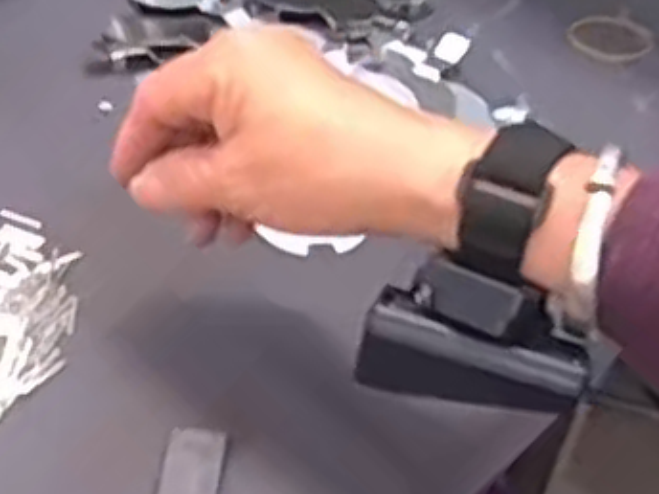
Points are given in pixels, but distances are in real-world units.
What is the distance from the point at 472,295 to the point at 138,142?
0.138m

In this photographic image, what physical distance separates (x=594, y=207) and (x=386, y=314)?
0.230 feet

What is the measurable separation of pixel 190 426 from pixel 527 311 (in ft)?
0.488

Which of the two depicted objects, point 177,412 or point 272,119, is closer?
point 272,119

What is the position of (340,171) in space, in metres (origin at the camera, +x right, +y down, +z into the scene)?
(0.003, -0.024, 0.392)

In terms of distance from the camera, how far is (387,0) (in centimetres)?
67.0

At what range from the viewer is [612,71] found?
0.667m

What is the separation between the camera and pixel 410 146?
390 millimetres

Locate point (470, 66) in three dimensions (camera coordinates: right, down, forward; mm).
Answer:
(72, -93, 637)

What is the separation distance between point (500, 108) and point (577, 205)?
0.246 m

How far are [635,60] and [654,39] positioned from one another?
0.93 inches

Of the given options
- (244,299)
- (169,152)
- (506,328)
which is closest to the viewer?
(506,328)

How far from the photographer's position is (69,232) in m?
0.514

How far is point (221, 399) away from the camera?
1.532 ft

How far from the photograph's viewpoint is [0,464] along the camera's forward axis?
43.2cm

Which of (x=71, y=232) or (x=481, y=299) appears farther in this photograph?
(x=71, y=232)

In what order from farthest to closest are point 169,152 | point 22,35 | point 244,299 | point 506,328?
point 22,35 → point 244,299 → point 169,152 → point 506,328

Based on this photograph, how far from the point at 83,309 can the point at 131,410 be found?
53mm

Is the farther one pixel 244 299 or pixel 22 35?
pixel 22 35

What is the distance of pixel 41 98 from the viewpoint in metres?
0.581

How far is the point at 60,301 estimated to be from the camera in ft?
1.599

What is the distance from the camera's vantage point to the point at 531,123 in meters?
0.610

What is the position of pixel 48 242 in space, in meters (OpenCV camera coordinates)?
(-0.119, -0.002, 0.509)
